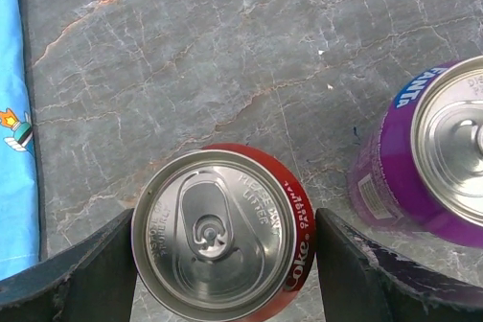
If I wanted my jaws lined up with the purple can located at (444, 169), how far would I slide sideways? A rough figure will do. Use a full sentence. Relative to the jaws, the side-to-side position of the purple can located at (444, 169) is 65 mm to the right.
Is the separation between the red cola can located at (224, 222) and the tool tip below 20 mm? no
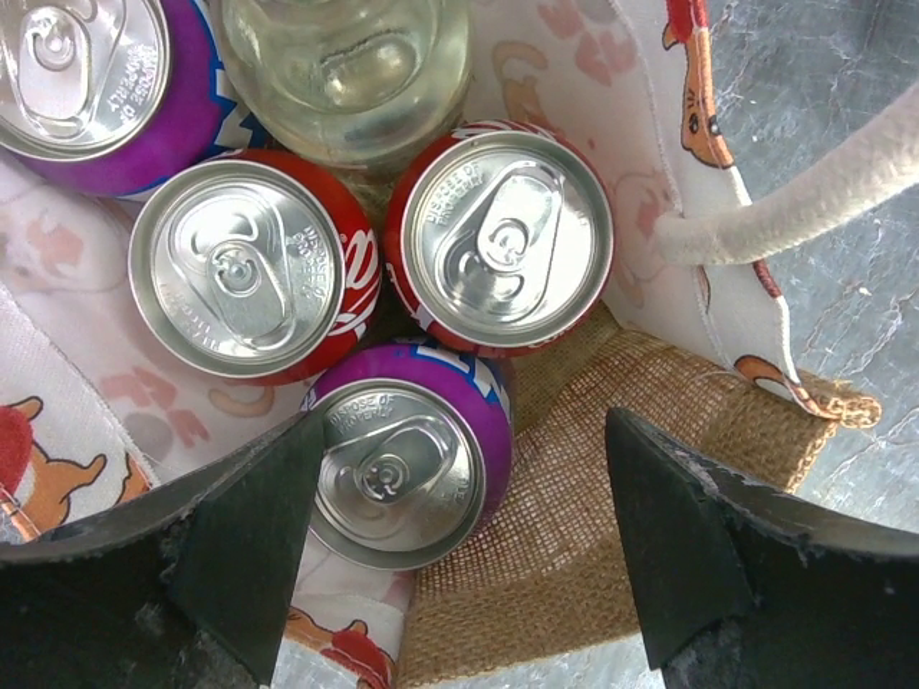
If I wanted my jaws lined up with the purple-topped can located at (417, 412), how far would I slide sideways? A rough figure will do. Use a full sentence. Relative to the jaws, the side-to-side position of the purple-topped can located at (417, 412) is 11 mm to the left.
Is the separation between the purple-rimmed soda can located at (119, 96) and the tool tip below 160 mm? yes
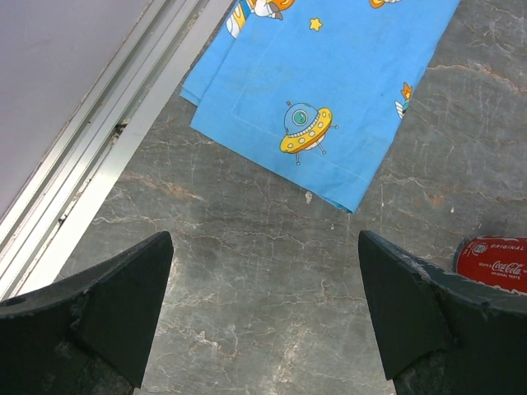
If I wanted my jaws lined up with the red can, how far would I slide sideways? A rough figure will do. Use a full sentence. Relative to the jaws, the side-to-side position of the red can is 188 mm to the right.
